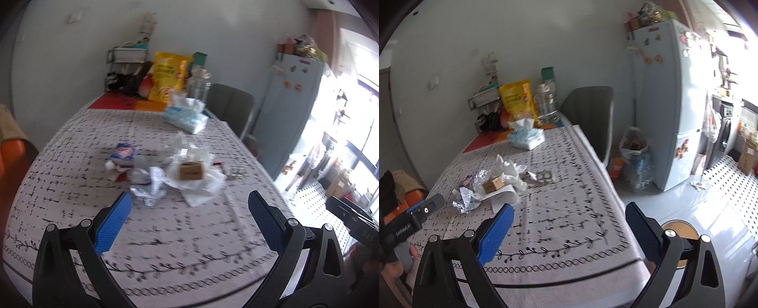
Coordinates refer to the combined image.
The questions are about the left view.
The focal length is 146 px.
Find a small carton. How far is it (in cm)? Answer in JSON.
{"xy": [191, 171], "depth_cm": 26.5}
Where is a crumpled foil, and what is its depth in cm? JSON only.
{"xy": [147, 189], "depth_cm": 22.0}
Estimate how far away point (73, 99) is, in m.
0.821
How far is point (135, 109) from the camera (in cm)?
59.7
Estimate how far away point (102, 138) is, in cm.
36.9
